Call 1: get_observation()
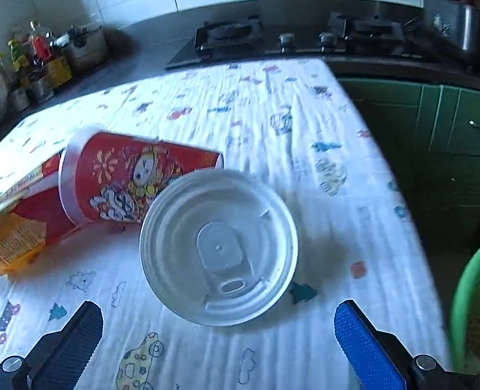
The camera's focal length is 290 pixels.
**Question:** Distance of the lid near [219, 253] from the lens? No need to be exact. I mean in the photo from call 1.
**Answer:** Around 0.18 m.

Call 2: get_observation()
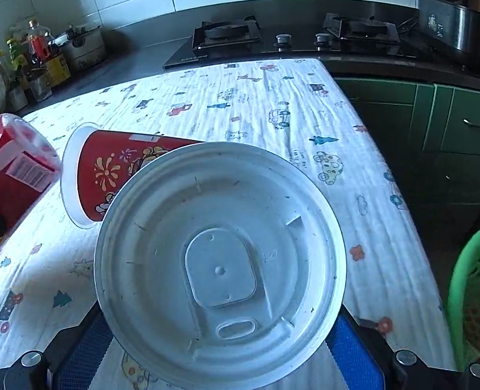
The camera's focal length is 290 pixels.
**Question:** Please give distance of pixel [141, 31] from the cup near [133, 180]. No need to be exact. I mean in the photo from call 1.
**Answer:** Around 1.09 m.

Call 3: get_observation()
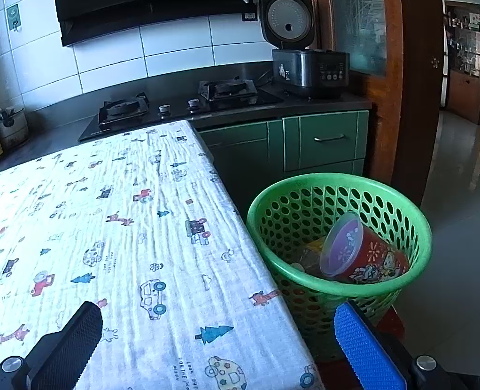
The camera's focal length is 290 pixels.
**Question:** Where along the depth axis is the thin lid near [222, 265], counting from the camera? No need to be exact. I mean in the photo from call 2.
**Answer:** Around 0.10 m.

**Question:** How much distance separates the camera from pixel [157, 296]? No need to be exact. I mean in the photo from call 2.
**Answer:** Around 0.10 m.

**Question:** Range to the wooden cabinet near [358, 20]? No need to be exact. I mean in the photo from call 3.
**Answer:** Around 1.05 m.

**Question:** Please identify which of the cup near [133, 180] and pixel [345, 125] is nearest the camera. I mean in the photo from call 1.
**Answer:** The cup near [133, 180].

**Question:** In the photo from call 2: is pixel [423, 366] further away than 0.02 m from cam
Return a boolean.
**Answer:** True

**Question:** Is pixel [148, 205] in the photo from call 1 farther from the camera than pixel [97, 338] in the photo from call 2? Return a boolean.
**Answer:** True

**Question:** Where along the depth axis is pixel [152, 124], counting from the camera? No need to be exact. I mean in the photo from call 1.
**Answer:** Around 0.39 m.

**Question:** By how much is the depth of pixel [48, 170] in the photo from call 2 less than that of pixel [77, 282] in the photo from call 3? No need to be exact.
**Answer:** 0.12 m.

